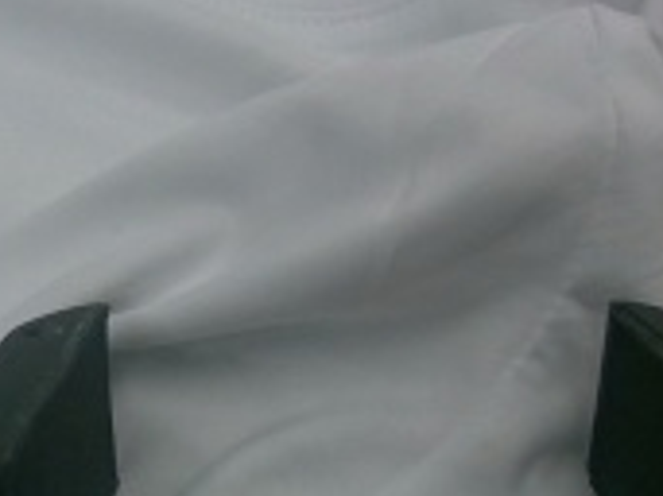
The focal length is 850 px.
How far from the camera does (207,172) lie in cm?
9.9

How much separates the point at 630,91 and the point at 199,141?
4.8 cm

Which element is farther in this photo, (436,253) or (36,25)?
(36,25)

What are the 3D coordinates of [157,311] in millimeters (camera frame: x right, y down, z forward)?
(-20, 7, 93)

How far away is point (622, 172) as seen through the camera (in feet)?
0.296

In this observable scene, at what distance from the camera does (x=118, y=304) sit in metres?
0.095

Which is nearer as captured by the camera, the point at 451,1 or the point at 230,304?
the point at 230,304

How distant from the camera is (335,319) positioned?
0.306 feet

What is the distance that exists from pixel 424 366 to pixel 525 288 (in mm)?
14

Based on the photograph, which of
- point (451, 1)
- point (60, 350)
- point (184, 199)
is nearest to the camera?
point (60, 350)

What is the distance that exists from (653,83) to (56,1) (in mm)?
94

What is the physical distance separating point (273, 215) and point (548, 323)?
0.107 ft

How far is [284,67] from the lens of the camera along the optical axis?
0.402 ft

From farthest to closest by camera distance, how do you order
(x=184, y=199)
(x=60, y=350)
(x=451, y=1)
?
(x=451, y=1), (x=184, y=199), (x=60, y=350)

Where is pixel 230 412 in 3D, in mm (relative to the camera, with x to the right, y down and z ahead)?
(-11, 18, 91)

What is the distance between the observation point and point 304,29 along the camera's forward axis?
13.3cm

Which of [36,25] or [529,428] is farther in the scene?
[36,25]

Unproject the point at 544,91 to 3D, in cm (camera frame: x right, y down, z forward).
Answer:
(2.2, -1.6, 9.2)

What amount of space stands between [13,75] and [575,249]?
8.9cm

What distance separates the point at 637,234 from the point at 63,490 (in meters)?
0.064

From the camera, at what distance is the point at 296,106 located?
0.097 m

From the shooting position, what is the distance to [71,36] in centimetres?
13.5

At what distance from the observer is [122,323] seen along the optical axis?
9.3 centimetres
